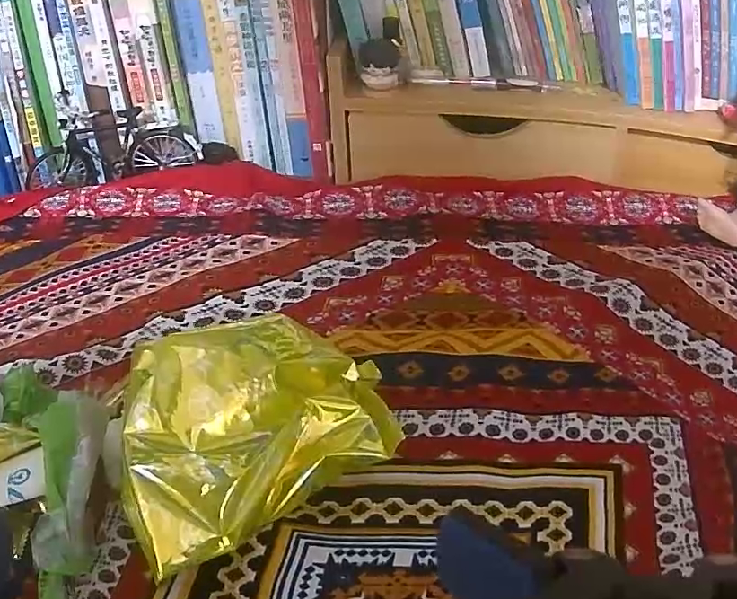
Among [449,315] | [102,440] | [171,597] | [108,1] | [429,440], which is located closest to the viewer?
[171,597]

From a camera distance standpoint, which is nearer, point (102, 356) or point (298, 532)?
point (298, 532)

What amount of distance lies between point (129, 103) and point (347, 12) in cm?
22.3

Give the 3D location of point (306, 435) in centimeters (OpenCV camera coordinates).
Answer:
(-3.0, 6.7, 32.9)

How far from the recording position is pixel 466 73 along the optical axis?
0.594 m

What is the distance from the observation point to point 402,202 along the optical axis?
56.8cm

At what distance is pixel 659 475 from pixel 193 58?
1.696ft

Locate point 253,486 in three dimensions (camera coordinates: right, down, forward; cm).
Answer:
(-5.4, 9.0, 31.0)

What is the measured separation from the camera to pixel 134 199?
58.6cm

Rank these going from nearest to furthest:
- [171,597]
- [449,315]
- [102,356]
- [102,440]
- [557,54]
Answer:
1. [171,597]
2. [102,440]
3. [102,356]
4. [449,315]
5. [557,54]

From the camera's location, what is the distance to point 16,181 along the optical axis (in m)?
0.601

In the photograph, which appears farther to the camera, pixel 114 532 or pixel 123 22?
pixel 123 22

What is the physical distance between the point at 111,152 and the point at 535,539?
512 mm

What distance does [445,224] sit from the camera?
1.818 ft

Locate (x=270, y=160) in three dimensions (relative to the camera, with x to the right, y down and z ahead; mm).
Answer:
(-92, -135, 635)

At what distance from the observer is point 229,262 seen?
51.6 centimetres

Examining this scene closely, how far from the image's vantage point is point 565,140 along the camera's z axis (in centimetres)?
55.9

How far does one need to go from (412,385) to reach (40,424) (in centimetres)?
21.7

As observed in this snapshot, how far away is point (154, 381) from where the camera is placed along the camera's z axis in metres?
0.332

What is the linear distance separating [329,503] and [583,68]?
467 mm

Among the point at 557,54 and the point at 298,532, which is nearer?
the point at 298,532

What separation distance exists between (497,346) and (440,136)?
0.714 feet

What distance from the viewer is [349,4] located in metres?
0.548
